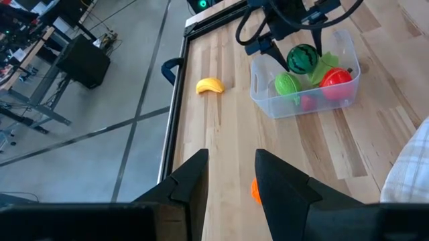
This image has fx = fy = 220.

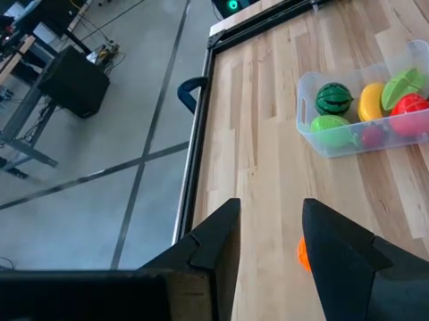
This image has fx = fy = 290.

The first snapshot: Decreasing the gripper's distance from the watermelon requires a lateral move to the right.
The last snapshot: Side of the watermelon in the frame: right.
